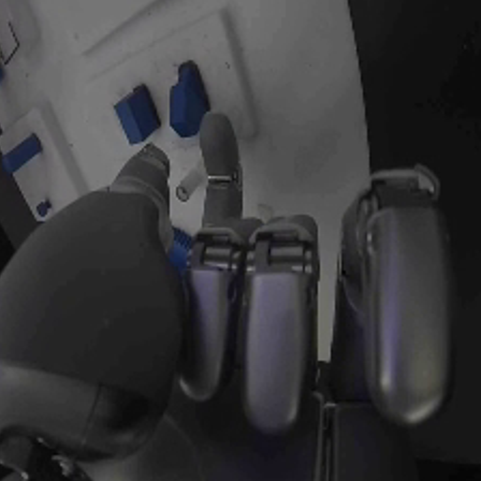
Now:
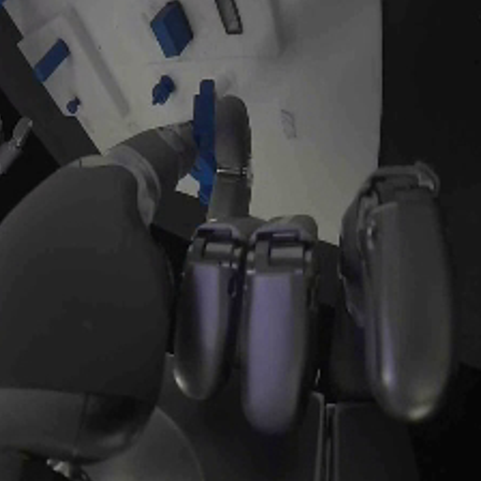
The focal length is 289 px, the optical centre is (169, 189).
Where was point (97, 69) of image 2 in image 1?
[67, 167]
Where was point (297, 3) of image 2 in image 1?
[265, 73]
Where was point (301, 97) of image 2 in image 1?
[277, 183]
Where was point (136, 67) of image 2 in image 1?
[104, 164]
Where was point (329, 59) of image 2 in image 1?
[304, 131]
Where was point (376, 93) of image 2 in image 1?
[359, 162]
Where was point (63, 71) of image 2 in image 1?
[34, 169]
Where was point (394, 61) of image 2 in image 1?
[374, 121]
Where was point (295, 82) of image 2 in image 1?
[269, 166]
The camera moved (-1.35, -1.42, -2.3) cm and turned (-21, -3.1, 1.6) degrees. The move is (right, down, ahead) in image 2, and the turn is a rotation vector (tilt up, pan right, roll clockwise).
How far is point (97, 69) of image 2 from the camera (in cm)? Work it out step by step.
In image 1: (67, 167)
Lens distortion: too large to triangulate
Estimated depth ≈ 26.4 cm
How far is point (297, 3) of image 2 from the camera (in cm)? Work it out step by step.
In image 1: (265, 73)
Lens distortion: too large to triangulate
Estimated depth ≈ 12.5 cm
